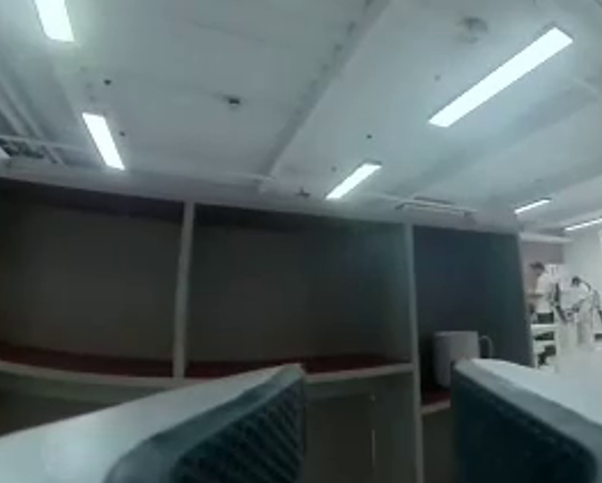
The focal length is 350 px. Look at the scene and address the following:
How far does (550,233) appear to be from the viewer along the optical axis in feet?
14.082

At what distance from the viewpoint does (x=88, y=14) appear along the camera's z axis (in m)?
1.997

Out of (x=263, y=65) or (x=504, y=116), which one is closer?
(x=263, y=65)

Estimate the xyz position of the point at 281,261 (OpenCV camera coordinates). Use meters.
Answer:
(-0.033, 0.032, 0.581)

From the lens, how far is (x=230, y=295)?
0.551m

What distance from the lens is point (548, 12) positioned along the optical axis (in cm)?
156.8

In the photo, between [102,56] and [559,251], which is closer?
[102,56]

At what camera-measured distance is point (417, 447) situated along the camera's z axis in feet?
1.448

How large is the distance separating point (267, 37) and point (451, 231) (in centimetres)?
221.7

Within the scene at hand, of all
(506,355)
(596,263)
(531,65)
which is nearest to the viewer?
(506,355)

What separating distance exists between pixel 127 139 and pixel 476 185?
452.2cm

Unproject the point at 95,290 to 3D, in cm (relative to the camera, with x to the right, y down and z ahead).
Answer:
(-30.0, 7.5, 49.4)

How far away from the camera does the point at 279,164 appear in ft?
12.495

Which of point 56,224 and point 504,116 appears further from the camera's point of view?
point 504,116

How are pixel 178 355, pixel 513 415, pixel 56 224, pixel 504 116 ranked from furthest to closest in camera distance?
pixel 504 116, pixel 56 224, pixel 178 355, pixel 513 415

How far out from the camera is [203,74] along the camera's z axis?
8.687ft

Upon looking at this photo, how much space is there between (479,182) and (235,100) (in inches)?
134.40

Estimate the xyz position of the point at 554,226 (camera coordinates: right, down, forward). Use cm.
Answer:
(377.2, -14.4, 431.6)

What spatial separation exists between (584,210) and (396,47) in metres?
4.060

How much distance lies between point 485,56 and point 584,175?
272.6cm

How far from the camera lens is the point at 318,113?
2761 mm

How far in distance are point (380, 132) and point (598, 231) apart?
379.9 cm

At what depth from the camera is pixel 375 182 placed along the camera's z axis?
463.7 centimetres
